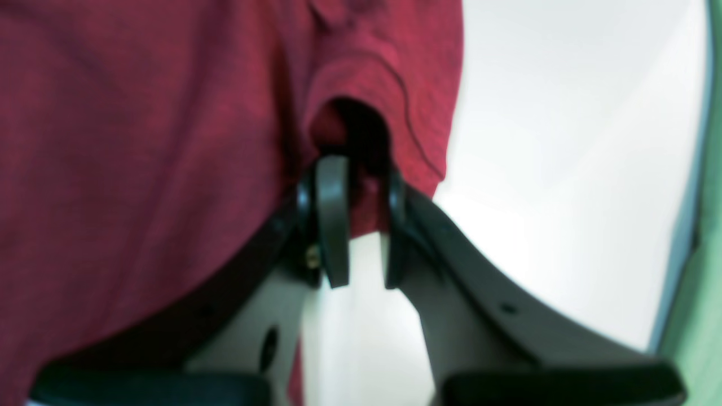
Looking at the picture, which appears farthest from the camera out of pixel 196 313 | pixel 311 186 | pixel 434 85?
pixel 434 85

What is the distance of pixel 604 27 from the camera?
15.1 centimetres

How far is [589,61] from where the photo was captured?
0.150m

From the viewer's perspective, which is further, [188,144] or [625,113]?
[625,113]

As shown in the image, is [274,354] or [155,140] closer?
[274,354]

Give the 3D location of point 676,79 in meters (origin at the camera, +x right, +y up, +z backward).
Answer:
(0.166, 0.066, -0.160)

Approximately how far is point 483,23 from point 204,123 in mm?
127

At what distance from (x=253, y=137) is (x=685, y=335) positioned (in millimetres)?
237

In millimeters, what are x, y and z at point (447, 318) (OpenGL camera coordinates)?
(19, -26, -71)

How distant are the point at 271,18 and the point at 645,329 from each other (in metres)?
0.236

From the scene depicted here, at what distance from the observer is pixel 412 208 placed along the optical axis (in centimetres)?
8.9

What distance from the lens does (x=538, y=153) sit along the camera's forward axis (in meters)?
0.146

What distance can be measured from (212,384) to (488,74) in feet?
0.496

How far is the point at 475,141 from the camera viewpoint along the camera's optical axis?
140 millimetres

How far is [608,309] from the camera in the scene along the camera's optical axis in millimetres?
158

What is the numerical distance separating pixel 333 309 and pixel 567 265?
11.7cm

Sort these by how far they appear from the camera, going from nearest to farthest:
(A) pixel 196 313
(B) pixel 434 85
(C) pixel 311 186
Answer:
(A) pixel 196 313
(C) pixel 311 186
(B) pixel 434 85

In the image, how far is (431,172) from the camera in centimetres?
12.9

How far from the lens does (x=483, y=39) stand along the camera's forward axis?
0.459 ft

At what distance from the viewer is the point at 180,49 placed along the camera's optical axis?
113 millimetres

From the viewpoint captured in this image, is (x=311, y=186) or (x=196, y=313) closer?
(x=196, y=313)

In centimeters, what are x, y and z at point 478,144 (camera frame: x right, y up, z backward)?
(5.3, 2.7, -14.0)

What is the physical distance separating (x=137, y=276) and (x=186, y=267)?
1.7 centimetres
